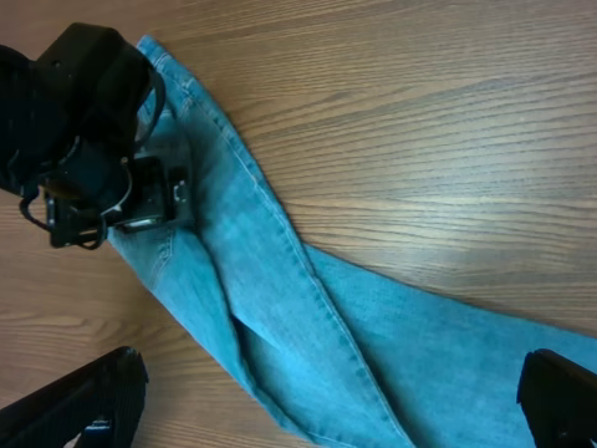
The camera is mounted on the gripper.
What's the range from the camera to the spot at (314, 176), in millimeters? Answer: 461 mm
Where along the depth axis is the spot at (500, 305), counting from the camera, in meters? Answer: 0.383 m
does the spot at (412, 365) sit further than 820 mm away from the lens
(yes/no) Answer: no
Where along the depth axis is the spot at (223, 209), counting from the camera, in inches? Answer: 19.5 in
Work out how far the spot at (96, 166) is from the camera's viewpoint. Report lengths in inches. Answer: 12.9 in
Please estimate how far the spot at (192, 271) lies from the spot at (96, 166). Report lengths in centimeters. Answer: 19.3 cm
